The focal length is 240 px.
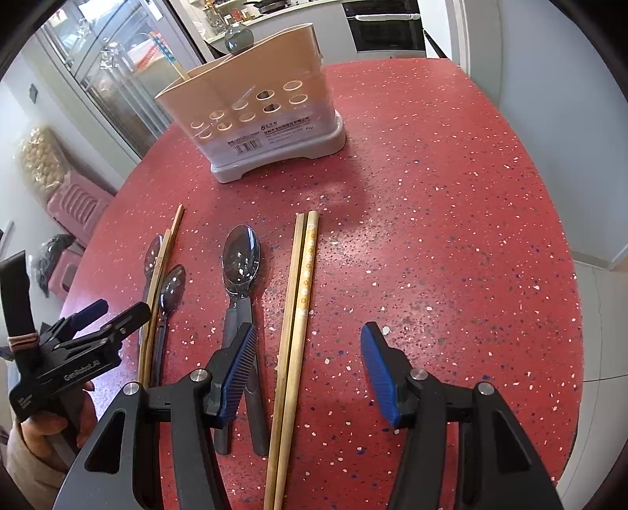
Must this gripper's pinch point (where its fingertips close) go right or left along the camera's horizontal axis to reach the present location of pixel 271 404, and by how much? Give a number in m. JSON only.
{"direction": "left", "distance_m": 0.024}

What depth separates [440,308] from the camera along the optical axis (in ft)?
0.428

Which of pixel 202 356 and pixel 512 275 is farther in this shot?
pixel 202 356

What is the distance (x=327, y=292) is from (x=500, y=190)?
0.172 metres

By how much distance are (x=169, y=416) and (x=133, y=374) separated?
0.180 meters

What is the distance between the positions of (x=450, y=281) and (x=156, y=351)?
23.9 centimetres

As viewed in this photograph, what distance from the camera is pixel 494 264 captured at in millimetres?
128

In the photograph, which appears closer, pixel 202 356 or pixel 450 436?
pixel 450 436

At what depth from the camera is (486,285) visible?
0.412 feet

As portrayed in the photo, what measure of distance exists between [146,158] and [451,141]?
2.118ft

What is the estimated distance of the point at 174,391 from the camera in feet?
0.213

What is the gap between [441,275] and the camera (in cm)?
13.9

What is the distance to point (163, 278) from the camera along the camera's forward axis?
0.216 m

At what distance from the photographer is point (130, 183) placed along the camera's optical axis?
425 millimetres

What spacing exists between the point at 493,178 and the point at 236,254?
0.229 metres

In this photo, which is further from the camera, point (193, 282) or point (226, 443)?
point (193, 282)

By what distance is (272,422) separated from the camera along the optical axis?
0.126 metres

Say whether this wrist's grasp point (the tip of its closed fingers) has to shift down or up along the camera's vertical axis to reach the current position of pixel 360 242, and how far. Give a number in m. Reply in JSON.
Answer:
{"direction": "up", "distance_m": 0.055}

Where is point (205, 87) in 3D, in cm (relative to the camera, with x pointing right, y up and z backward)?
(-8.6, 15.2, -14.7)

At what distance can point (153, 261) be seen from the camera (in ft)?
0.738

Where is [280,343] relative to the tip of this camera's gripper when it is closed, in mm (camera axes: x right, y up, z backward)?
(-18, -11, -17)

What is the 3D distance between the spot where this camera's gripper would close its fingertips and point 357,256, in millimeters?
66

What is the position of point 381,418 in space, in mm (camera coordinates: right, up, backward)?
(42, -85, -113)

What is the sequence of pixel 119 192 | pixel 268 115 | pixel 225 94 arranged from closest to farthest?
pixel 225 94, pixel 268 115, pixel 119 192

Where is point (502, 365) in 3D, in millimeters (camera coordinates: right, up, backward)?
(117, -58, -100)

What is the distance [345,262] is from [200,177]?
0.245m

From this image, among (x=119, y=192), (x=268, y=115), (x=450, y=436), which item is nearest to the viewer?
(x=450, y=436)
